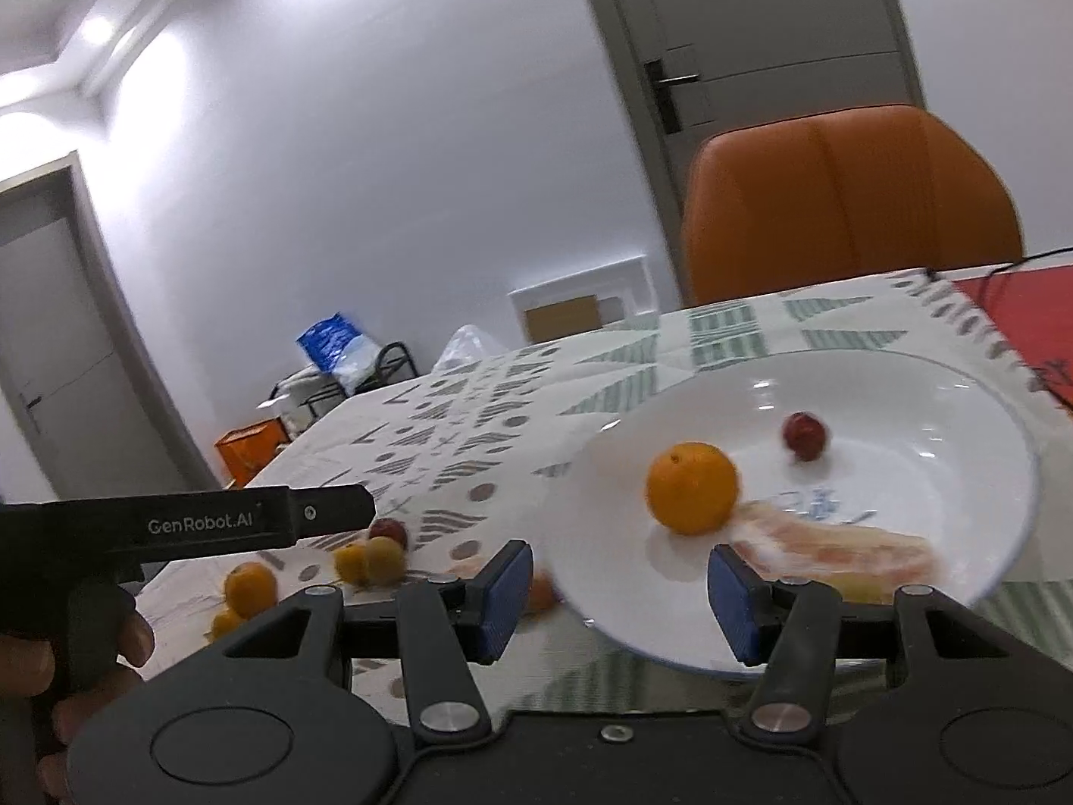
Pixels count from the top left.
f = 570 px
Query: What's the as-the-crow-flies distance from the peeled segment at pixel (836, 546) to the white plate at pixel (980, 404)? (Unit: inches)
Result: approx. 4 in
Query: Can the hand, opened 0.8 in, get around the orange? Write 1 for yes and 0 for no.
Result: 0
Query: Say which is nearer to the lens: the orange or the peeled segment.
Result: the peeled segment
